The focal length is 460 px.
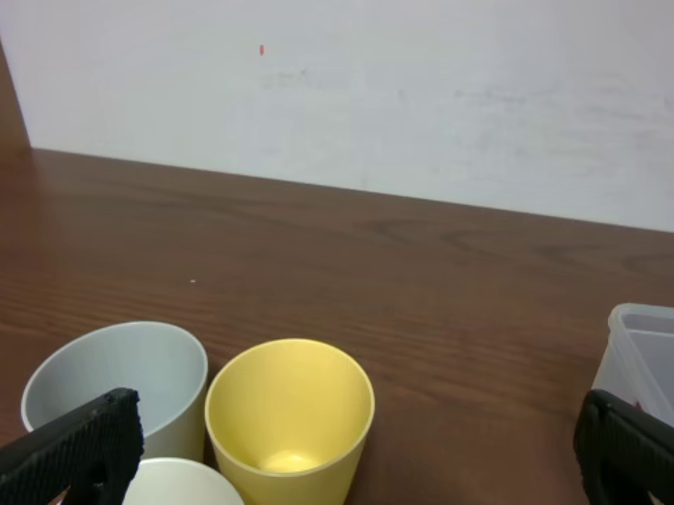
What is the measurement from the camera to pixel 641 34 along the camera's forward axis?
0.472 m

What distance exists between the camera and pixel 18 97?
648 millimetres

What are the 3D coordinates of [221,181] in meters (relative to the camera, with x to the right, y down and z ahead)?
(-0.156, -0.096, 0.624)

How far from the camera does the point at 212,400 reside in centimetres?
21.2

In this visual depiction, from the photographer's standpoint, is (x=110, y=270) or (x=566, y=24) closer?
(x=110, y=270)

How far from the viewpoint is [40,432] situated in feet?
0.243

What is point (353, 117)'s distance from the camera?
1.872ft

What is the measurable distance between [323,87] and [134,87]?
0.256m

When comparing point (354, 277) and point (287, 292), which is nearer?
point (287, 292)

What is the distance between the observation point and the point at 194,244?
18.88 inches

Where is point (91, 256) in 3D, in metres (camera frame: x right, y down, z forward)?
(-0.239, 0.004, 0.452)

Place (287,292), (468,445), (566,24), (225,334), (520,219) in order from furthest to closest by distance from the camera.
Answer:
(520,219) > (566,24) > (287,292) > (225,334) > (468,445)

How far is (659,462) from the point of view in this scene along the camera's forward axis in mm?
68

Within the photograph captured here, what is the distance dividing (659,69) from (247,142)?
1.619 ft

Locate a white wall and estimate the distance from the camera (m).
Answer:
(464, 97), 0.535 m

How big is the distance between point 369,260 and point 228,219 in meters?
0.176

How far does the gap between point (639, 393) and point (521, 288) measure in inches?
9.67

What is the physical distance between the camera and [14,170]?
0.614 m
